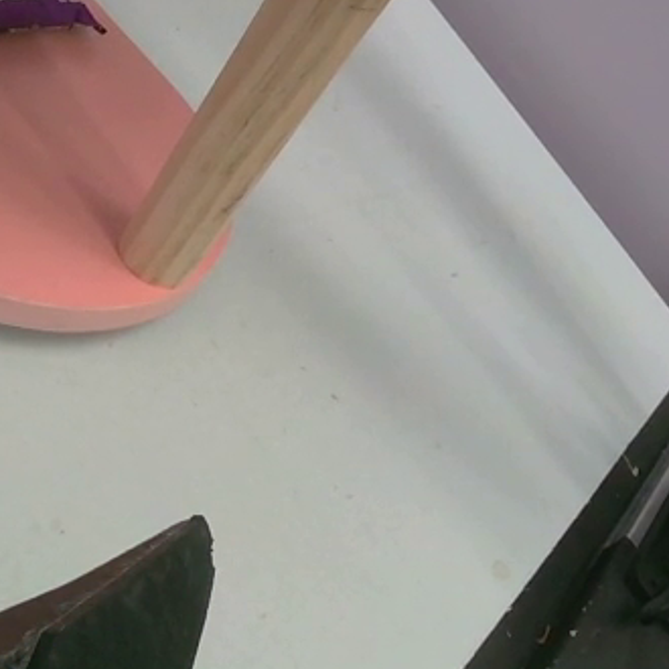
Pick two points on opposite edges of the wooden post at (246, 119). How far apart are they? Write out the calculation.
Physical size ≈ 2.7 cm
Opposite edges: (209, 95), (283, 144)
Size in the image = √((283 - 209)² + (144 - 95)²) = 89 px
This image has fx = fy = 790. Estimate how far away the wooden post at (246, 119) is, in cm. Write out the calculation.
Depth = focal length · physical size / size in the image = 790 · 2.7 / 89 = 24.0 cm
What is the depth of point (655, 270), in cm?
79.3
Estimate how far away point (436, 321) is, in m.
0.477
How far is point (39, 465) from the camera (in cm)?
27.5
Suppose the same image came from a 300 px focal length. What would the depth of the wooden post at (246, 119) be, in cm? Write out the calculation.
Depth = focal length · physical size / size in the image = 300 · 2.7 / 89 = 9.1 cm
